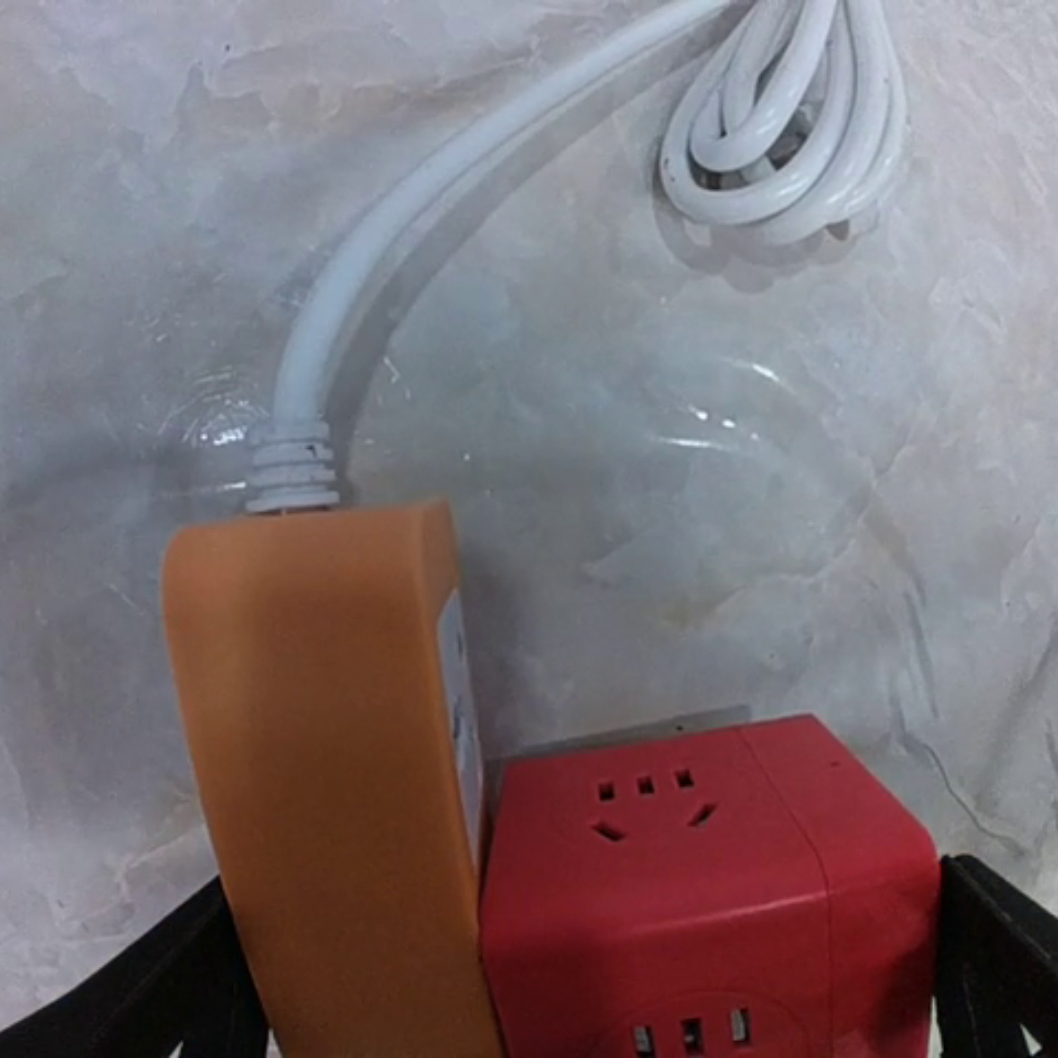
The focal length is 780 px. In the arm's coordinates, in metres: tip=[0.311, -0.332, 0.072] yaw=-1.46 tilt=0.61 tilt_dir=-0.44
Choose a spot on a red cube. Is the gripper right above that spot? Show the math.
Red cube: pixel (713, 893)
Spot straight below the gripper: (595, 915)
Gap right in the image ≈ 0.010 m
Gap up in the image ≈ 0.007 m
Image right, in the arm's axes = (cos(yaw), sin(yaw)) = (cos(-1.46), sin(-1.46)) = (0.111, -0.994)
Image up, in the arm's axes = (-sin(yaw), cos(yaw)) = (0.994, 0.111)
Move = gap right · image right + gap up · image up = 0.010 · (0.111, -0.994) + 0.007 · (0.994, 0.111) = (0.008, -0.009) m
Goal = tip + move = (0.311, -0.332) + (0.008, -0.009) = (0.319, -0.341) m
Distance to move = √(0.008² + (-0.009)²) = 0.012 m
Lined up (within 0.02 m)? 0.012 < 0.02, so yes
